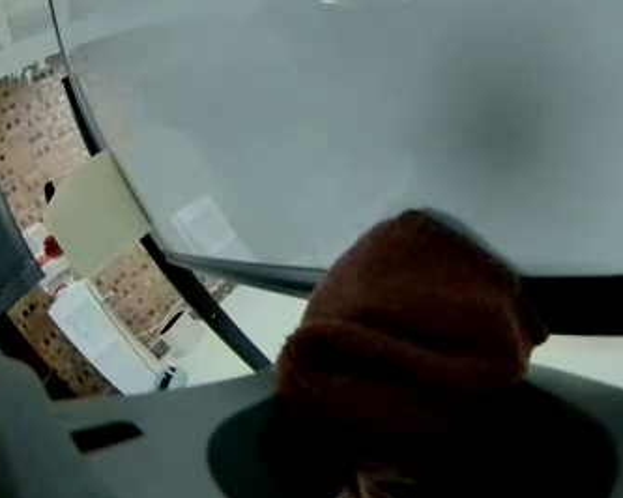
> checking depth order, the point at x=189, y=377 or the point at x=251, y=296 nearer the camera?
point at x=189, y=377
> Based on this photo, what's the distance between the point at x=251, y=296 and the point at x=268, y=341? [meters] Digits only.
0.66
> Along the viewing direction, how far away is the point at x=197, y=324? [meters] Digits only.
2.32
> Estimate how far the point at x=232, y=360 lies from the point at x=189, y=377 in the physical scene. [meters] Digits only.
0.36
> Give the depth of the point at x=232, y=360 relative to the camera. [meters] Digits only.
1.91
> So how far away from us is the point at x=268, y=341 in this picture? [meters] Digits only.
1.82
